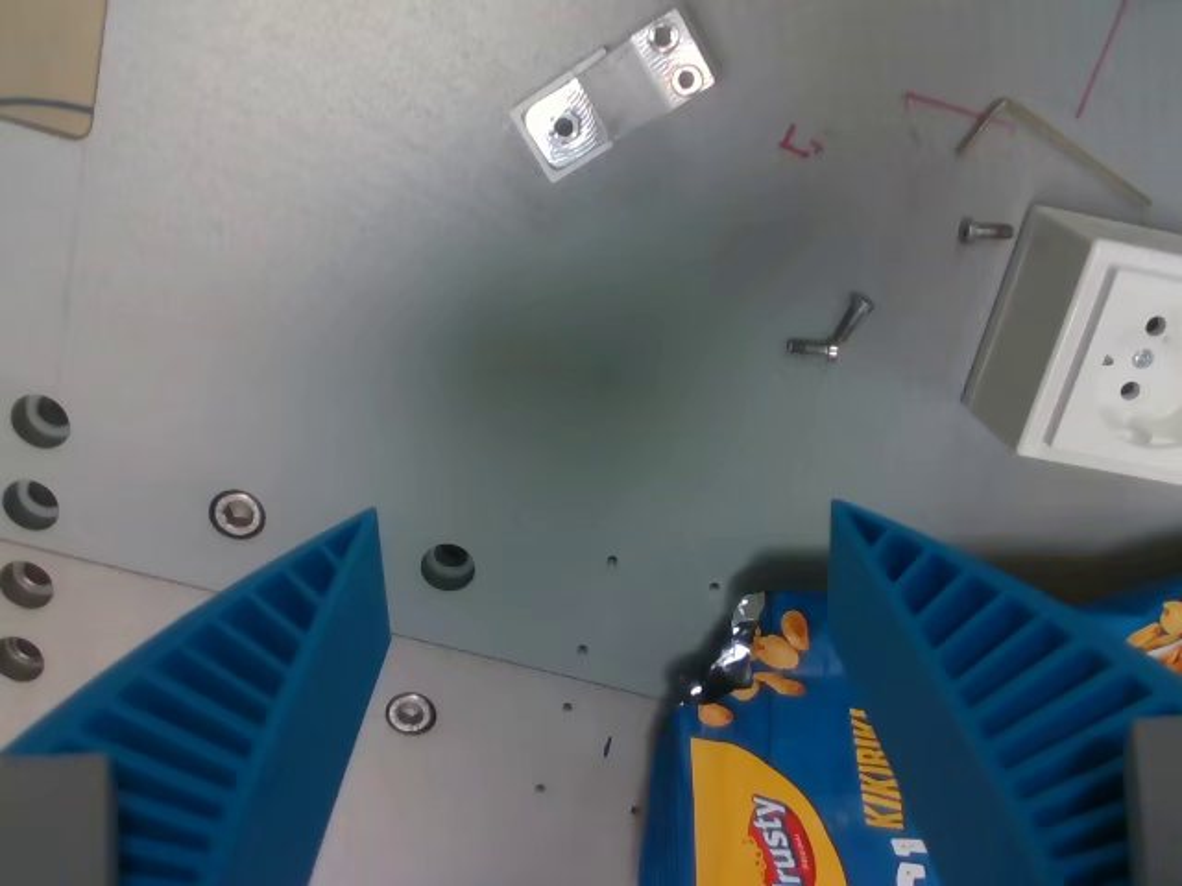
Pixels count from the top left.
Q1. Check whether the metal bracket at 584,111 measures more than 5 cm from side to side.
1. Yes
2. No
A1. 2.

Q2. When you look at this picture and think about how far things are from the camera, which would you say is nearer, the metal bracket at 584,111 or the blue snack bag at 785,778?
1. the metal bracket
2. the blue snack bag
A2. 1.

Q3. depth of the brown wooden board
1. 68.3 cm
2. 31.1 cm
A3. 2.

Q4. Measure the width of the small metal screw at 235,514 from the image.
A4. 1.8 cm

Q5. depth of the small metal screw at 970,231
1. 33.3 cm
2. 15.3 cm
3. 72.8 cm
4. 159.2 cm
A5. 1.

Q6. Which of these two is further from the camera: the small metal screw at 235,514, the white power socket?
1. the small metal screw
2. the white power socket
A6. 1.

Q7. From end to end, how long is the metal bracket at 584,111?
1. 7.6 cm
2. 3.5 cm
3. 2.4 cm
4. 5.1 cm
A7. 4.

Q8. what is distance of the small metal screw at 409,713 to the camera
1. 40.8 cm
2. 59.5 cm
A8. 1.

